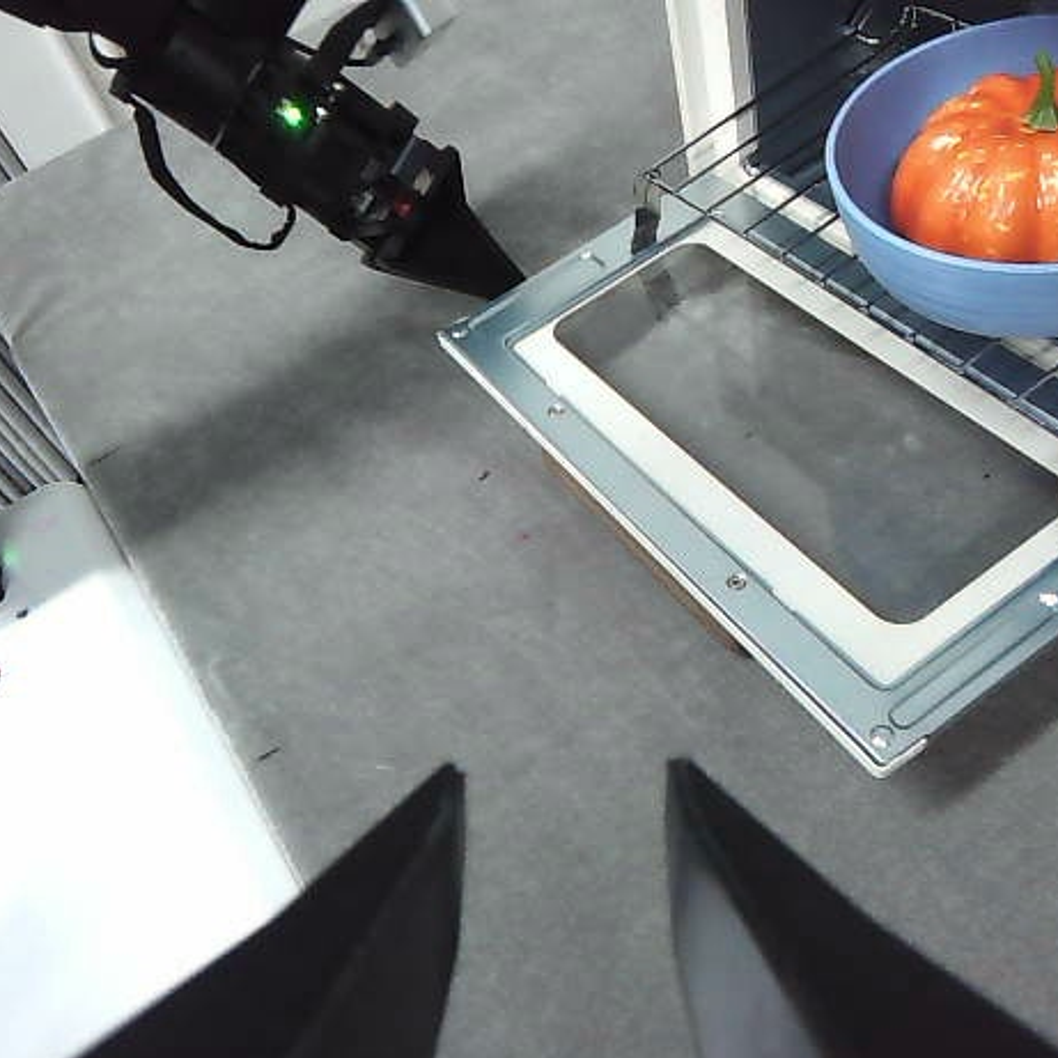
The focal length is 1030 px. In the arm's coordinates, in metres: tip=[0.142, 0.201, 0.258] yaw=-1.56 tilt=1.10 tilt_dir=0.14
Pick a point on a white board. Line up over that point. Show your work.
White board: pixel (12, 848)
Spot straight below the gripper: below the image
Error right in the image ≈ -0.279 m
Error up in the image ≈ 0.122 m
Image right, in the arm's axes = (cos(yaw), sin(yaw)) = (cos(-1.56), sin(-1.56)) = (0.011, -1.000)
Image up, in the arm's axes = (-sin(yaw), cos(yaw)) = (1.000, 0.011)
Move = error right × image right + error up × image up = -0.279 × (0.011, -1.000) + 0.122 × (1.000, 0.011) = (0.119, 0.280) m
Goal = tip + move = (0.142, 0.201) + (0.119, 0.280) = (0.261, 0.481) m
Distance to move = √(0.119² + 0.280²) = 0.304 m
Already lined up (within 0.02 m)? 0.304 ≥ 0.02, so no
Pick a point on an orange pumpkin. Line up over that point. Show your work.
Orange pumpkin: pixel (1027, 164)
Spot straight below the gripper: below the image
Error right in the image ≈ 0.127 m
Error up in the image ≈ 0.244 m
Image right, in the arm's axes = (cos(yaw), sin(yaw)) = (cos(-1.56), sin(-1.56)) = (0.011, -1.000)
Image up, in the arm's axes = (-sin(yaw), cos(yaw)) = (1.000, 0.011)
Move = error right × image right + error up × image up = 0.127 × (0.011, -1.000) + 0.244 × (1.000, 0.011) = (0.245, -0.124) m
Goal = tip + move = (0.142, 0.201) + (0.245, -0.124) = (0.387, 0.077) m
Distance to move = √(0.245² + (-0.124)²) = 0.275 m
Already lined up (within 0.02 m)? 0.275 ≥ 0.02, so no
